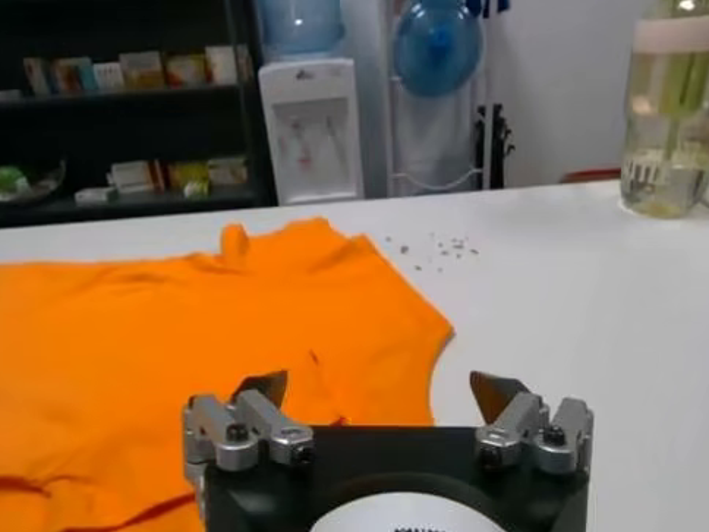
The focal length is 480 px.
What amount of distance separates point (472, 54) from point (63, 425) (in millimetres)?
1420

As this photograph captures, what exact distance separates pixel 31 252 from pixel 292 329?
0.389 m

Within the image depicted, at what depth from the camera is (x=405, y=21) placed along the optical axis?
1.476 m

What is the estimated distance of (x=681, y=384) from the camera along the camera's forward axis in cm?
30.4

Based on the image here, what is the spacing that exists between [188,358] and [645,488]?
30.6cm

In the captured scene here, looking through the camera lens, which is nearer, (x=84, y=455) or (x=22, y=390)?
(x=84, y=455)

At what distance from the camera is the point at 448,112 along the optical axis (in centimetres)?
189.4

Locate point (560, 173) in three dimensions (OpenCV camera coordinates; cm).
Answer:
(85.4, -38.2, 199.4)

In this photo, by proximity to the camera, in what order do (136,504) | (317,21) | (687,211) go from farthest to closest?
(317,21) > (687,211) > (136,504)

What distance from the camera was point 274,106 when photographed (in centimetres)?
151.9

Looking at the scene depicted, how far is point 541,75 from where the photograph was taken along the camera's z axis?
1.823 m

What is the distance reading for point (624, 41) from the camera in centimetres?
177.2

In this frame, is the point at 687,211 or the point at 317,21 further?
the point at 317,21

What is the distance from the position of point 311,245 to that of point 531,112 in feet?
5.422

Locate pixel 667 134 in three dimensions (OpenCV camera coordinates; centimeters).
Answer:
(31.2, -13.1, 47.8)

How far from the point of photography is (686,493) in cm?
24.0

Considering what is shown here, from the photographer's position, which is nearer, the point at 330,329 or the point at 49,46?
the point at 330,329

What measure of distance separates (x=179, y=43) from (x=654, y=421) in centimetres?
195.0

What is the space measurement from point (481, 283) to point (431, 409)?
0.161m

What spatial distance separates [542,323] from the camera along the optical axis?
0.374 meters

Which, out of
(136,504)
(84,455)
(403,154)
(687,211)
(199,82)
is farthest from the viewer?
(403,154)

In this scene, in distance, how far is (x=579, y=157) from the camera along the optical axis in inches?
77.30

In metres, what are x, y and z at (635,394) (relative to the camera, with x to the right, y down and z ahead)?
(0.177, 0.081, 0.300)
